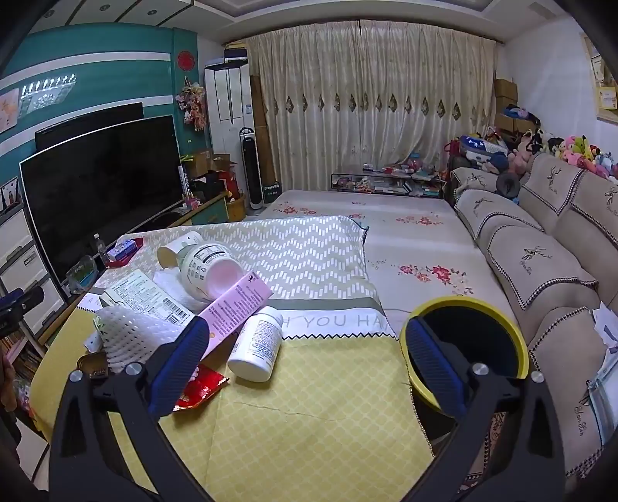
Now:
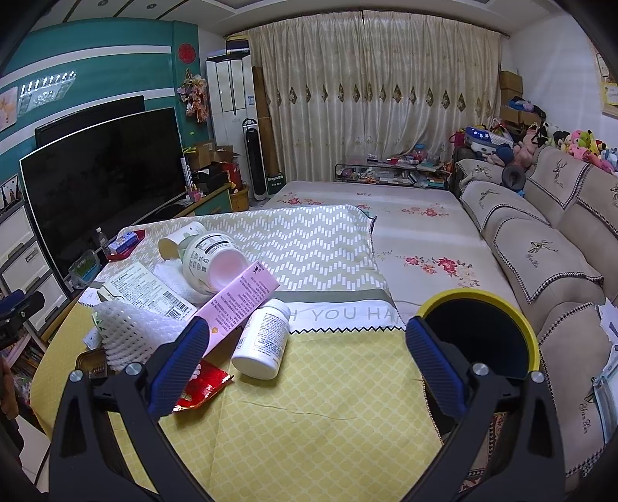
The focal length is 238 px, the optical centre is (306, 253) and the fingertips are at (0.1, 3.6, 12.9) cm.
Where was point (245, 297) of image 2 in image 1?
[240, 304]
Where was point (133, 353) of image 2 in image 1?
[133, 356]
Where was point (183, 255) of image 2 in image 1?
[182, 263]
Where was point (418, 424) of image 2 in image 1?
[404, 425]
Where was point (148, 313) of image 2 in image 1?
[149, 318]
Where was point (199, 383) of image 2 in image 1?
[196, 384]
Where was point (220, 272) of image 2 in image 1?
[216, 280]
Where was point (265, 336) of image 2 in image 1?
[258, 341]
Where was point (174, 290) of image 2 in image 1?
[173, 297]
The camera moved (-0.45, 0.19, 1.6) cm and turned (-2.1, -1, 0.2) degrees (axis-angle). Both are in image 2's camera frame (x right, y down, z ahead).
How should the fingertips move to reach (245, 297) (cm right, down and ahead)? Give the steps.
Same point in image 1: (240, 304)
Lens distortion: small
Corrected for the turn = (240, 304) rotated by (2.1, 1, -0.2) degrees = (245, 295)
Shift in y = 295 - 297 = -2 px, too small to triangulate
Depth ~ 23.7 cm
Right of the camera ~ -6.3 cm
Down from the camera ~ 4.6 cm
Offset = (right, down, depth) - fingertips = (-6.3, 4.6, 23.7) - (0.1, 3.6, 12.9) = (-6.4, 1.0, 10.8) cm
If I closed now, would that point be between the fingertips? no
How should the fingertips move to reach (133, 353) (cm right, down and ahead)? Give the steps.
Same point in image 1: (133, 356)
Lens distortion: too large to triangulate
Depth ~ 18.9 cm
Right of the camera ~ -18.7 cm
Down from the camera ~ 10.8 cm
Offset = (right, down, depth) - fingertips = (-18.7, 10.8, 18.9) - (0.1, 3.6, 12.9) = (-18.8, 7.2, 6.0) cm
If I closed now, would that point be between the fingertips? no
